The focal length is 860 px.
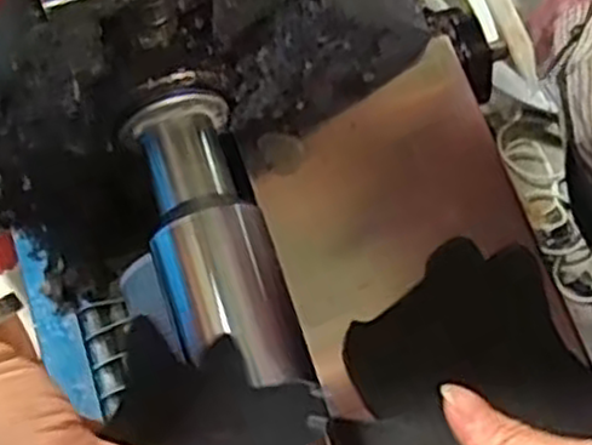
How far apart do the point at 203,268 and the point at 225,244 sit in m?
0.012

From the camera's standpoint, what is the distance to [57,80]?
0.300 m

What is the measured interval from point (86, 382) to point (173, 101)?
5.14 inches

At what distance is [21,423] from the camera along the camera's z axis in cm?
23.3

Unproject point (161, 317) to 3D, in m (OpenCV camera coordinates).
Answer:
(-0.048, 0.033, 0.299)

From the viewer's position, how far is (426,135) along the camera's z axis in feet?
1.468

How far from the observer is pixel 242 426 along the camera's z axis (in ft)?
0.885

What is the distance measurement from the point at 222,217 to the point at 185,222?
1.3cm

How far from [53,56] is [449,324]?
17.3cm

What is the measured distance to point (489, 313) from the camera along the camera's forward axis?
0.333 meters

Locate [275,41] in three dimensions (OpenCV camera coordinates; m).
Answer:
(-0.008, -0.065, 0.321)

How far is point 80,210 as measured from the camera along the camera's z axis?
38.0 cm

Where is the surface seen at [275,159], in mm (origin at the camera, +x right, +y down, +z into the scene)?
(-9, -25, 357)

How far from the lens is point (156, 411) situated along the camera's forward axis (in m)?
0.290

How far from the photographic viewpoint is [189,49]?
315mm

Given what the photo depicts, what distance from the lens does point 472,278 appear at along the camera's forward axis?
33.8 centimetres
